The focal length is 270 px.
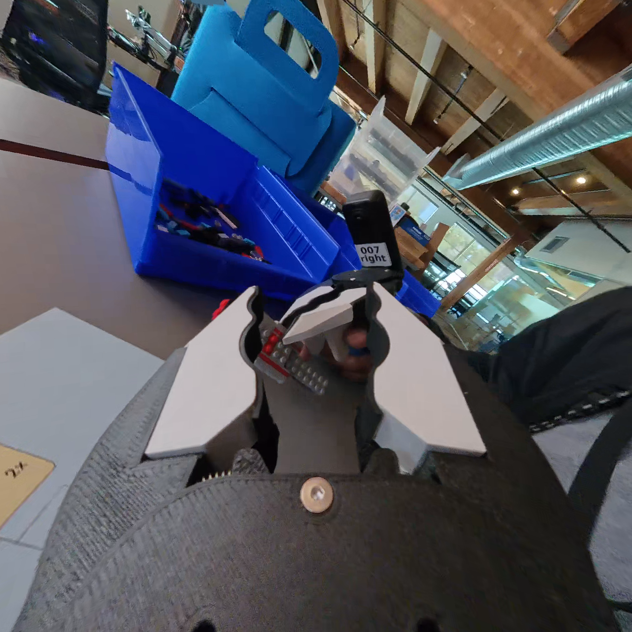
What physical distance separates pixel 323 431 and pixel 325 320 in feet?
0.326

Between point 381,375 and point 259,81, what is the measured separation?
1.990ft

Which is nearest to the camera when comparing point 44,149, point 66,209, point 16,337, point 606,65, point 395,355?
point 395,355

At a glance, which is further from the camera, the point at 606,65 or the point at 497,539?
the point at 606,65

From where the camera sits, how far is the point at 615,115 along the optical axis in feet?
6.242

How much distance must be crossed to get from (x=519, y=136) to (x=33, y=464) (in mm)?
4301

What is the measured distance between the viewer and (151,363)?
0.579 feet

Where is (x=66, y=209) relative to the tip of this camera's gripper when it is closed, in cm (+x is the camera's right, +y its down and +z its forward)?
(-22.2, -7.8, 8.3)

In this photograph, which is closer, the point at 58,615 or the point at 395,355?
the point at 58,615

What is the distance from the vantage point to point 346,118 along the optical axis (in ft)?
1.655

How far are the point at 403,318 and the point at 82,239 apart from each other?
264mm

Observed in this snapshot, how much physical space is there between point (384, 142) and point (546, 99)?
2589 millimetres

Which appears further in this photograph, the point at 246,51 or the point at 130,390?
the point at 246,51

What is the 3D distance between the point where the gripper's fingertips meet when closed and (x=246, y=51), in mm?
562

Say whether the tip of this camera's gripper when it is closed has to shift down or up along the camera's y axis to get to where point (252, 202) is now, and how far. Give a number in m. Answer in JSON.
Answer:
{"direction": "up", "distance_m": 0.178}

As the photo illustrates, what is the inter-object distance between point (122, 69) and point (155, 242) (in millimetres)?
290

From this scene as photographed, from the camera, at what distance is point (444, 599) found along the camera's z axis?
0.039 metres

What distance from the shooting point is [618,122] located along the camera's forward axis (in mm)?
1928

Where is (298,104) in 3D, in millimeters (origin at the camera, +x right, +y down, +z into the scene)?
(-33, -389, 488)

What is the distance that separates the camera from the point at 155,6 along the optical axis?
324.7 centimetres

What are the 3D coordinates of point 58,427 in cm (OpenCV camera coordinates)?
(-12.0, 5.2, 12.4)

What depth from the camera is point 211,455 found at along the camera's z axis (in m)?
0.063

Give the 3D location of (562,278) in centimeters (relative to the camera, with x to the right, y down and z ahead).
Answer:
(442.7, -67.7, 476.4)

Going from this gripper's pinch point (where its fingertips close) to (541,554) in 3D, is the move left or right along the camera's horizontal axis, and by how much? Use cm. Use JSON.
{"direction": "right", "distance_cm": 3.9}

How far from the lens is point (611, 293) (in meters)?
0.332

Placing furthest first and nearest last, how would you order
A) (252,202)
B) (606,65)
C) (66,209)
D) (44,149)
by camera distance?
1. (606,65)
2. (252,202)
3. (44,149)
4. (66,209)

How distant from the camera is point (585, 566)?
4.5 cm
